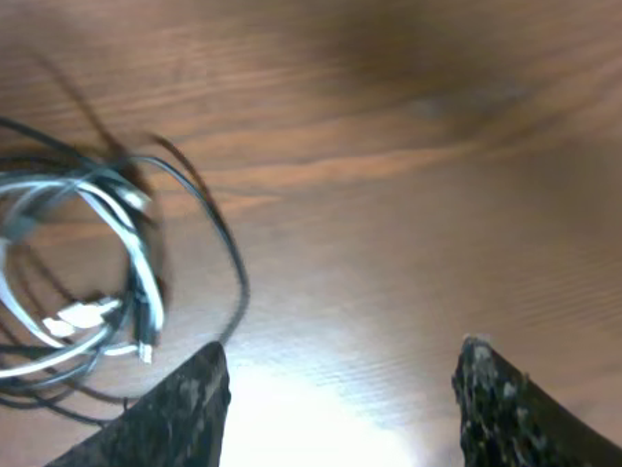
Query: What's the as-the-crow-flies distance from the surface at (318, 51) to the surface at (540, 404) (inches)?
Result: about 11.1 in
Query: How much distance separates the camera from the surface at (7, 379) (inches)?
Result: about 11.9 in
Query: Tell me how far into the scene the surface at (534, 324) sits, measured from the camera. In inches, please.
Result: about 12.1 in
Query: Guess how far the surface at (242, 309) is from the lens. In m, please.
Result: about 0.305 m
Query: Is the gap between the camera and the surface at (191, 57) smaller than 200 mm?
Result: no
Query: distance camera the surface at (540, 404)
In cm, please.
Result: about 7.0 cm
